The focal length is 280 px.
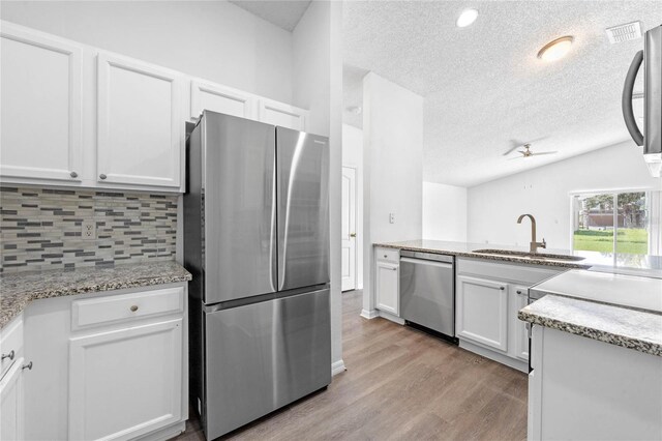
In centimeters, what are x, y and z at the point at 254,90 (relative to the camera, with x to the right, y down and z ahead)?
(-66, -113, 240)

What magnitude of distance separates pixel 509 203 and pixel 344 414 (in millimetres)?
8670

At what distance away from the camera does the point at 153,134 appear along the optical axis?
1.67m

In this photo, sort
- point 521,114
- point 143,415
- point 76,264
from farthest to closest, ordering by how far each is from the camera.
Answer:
point 521,114, point 76,264, point 143,415

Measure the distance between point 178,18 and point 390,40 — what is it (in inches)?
74.3

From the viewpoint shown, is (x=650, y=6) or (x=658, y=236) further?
(x=658, y=236)

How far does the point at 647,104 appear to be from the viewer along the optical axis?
596 mm

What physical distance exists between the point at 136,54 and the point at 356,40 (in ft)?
6.31

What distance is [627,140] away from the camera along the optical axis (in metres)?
6.48

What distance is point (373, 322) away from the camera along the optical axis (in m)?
3.15

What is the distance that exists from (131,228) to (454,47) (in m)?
3.36

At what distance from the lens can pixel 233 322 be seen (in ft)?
4.91

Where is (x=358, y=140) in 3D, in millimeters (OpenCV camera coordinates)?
(452, -1323, 4551)

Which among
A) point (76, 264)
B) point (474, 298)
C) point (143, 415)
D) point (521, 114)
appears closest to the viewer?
point (143, 415)

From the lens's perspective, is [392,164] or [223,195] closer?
[223,195]

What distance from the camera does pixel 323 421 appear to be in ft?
5.32

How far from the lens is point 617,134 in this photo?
6.01 meters

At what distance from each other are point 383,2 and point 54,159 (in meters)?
2.58

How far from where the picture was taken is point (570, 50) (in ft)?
10.2

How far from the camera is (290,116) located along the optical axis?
2.21m

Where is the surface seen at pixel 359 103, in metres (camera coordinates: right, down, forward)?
(0.40, -1.67, 3.91)

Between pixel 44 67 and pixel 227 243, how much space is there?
124 cm

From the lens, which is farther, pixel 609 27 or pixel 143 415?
pixel 609 27
